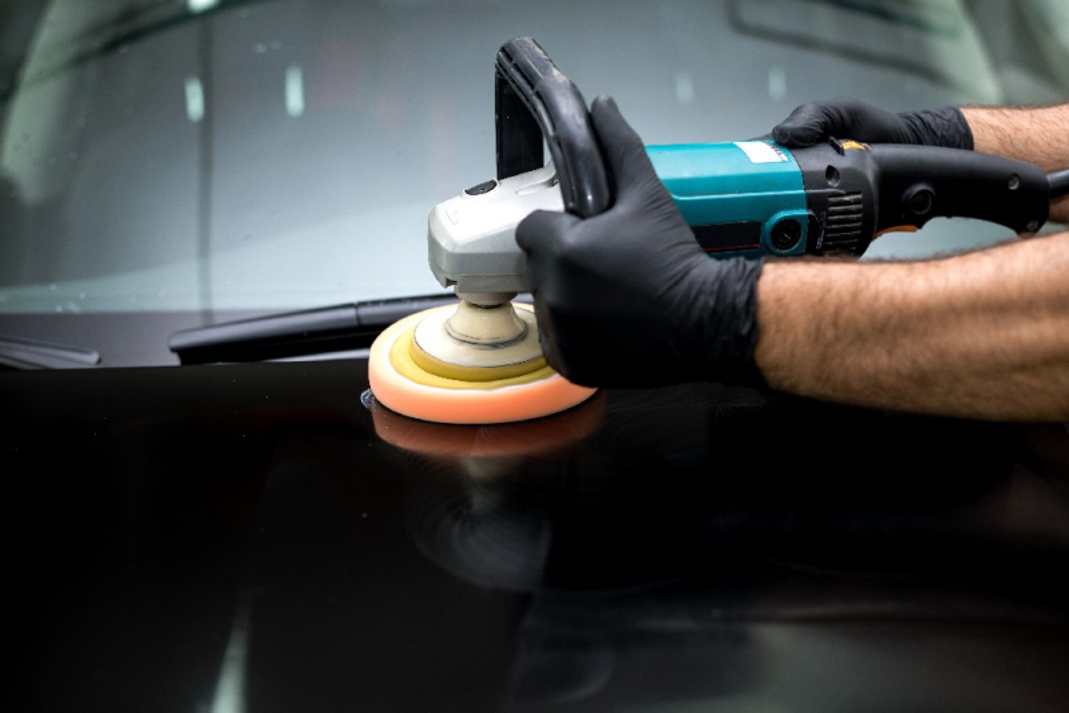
1. What's the black tool handle seen at column 958, row 187's width?
roughly 5.1 centimetres
2. The length of the polishing pad seen at column 462, row 381 is what?
roughly 16.1 centimetres
3. Figure out the length of the rotary buffer tool seen at column 707, row 198.
roughly 50.5 centimetres
4. Would the black nitrile glove seen at column 637, row 284 make it through a 5.7 centimetres-wide passage?
no
5. Ignore everything else; how wide is the gray motor housing?
roughly 8.0 centimetres
